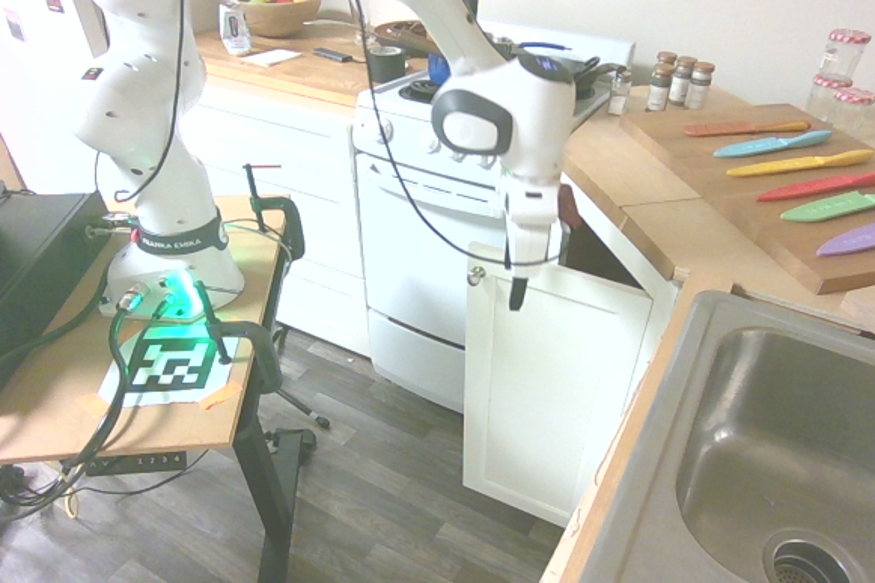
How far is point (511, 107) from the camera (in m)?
0.719
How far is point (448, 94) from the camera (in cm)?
72.8
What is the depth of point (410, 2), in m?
0.754
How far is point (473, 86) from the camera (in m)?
0.724
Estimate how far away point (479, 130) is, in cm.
72.9
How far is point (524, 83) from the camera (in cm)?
70.0
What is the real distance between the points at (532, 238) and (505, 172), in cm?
9.6
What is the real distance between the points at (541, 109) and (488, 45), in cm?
16.2
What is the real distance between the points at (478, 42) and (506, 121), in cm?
15.3
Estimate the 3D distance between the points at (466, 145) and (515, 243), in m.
0.139
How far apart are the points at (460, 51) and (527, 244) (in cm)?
28.1
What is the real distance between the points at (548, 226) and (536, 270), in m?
0.061
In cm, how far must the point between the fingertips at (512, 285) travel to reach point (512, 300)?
5.0
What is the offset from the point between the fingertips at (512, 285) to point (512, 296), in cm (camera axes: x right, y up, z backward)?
-0.3, -1.8, 5.2
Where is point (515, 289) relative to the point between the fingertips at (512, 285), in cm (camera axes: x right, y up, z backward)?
0.1, -0.9, 6.4
